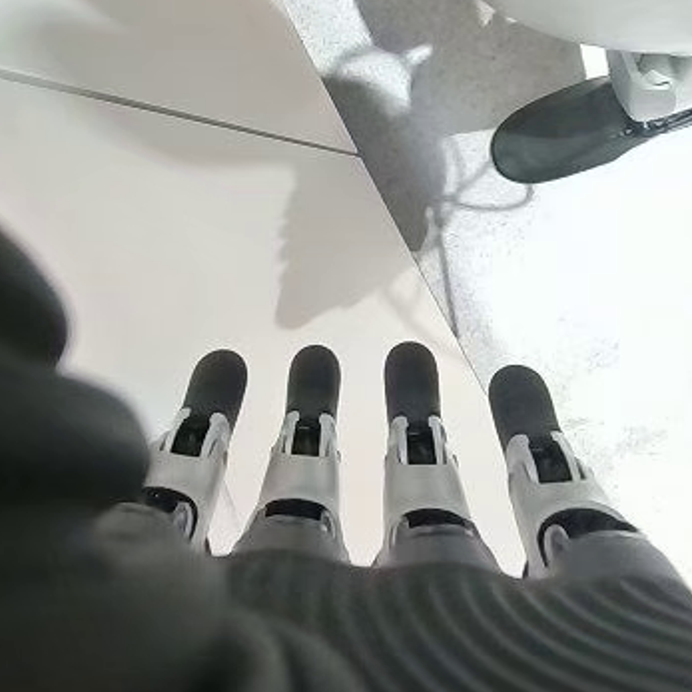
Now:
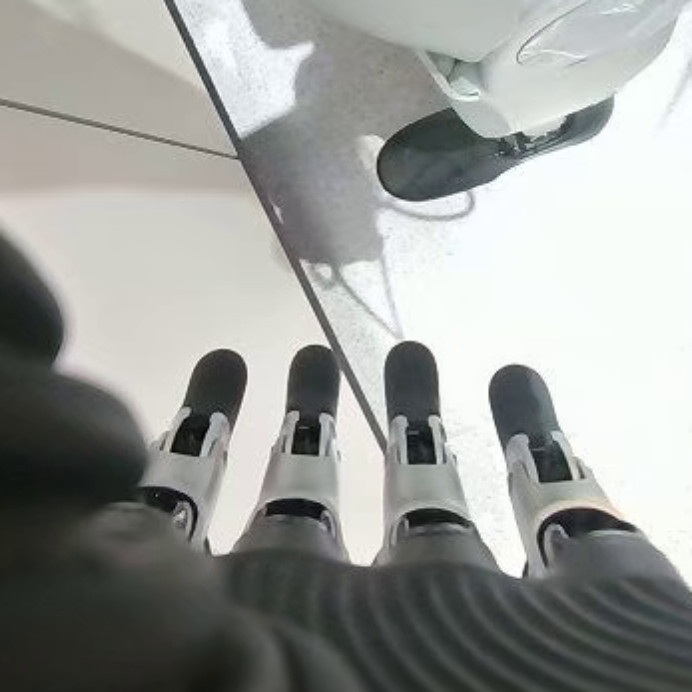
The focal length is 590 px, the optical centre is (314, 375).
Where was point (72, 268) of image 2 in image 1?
[246, 273]
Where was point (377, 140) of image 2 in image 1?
[488, 126]
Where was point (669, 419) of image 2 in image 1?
out of view
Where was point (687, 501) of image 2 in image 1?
out of view
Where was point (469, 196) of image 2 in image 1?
[590, 177]
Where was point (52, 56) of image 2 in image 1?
[205, 72]
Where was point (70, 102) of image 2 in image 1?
[223, 114]
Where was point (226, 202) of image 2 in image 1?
[348, 199]
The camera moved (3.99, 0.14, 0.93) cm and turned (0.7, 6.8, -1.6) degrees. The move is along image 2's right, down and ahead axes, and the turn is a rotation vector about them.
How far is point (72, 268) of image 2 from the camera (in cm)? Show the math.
In image 1: (246, 273)
Lens distortion: small
Corrected for the turn = (246, 273) rotated by (-0.7, -6.8, 1.6) degrees = (177, 275)
Shift in x = 177 - 72 = 105 px
Pixels from centre = 177 - 314 = -137 px
Depth = (focal length · move right - pixels from centre · move ahead) / shift = (590 · 3.99 - (-137) · 0.93) / 105 = (2354.1 - (-127.41)) / 105 = 2481.51 / 105 = 23.6 cm
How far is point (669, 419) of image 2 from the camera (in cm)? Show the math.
In image 1: out of view, so can't triangulate
Depth by eye ≈ 50.4 cm
